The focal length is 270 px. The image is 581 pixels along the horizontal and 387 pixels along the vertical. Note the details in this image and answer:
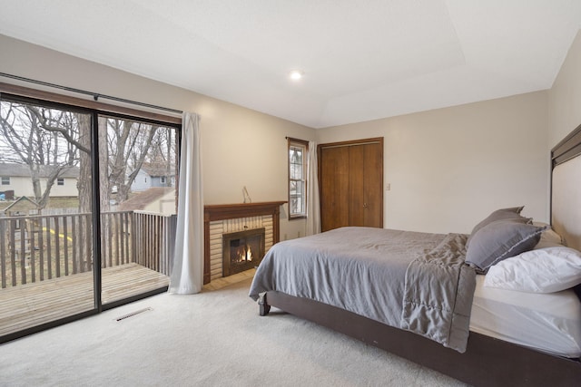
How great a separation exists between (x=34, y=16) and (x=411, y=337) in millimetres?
3607

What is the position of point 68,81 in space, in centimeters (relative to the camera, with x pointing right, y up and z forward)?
(-204, 103, 248)

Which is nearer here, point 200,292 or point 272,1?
point 272,1

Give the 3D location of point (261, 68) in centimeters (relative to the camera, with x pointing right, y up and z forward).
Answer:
(-34, 148, 320)

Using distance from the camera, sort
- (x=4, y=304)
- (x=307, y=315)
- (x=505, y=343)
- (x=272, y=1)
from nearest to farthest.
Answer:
(x=505, y=343)
(x=272, y=1)
(x=307, y=315)
(x=4, y=304)

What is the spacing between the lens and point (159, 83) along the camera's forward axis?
315 centimetres

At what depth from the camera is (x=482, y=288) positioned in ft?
5.35

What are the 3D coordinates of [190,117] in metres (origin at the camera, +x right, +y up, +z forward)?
(-1.23, 0.94, 3.31)

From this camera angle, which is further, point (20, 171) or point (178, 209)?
point (178, 209)

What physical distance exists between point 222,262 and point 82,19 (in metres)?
2.96

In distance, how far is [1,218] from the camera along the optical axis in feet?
8.02

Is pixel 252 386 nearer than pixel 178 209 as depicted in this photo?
Yes

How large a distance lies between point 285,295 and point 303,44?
2.41m

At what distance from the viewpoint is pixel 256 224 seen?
4.29 metres

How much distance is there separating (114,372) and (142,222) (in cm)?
256

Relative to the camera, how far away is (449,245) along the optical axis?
2445 millimetres

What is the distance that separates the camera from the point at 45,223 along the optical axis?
3.05m

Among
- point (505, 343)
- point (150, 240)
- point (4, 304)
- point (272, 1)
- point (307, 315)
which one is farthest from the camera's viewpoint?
point (150, 240)

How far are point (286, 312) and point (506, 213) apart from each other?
225 cm

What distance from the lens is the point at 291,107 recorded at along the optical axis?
447cm

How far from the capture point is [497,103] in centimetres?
359

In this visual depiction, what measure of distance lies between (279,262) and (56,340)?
196cm

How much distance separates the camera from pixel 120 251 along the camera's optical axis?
405cm
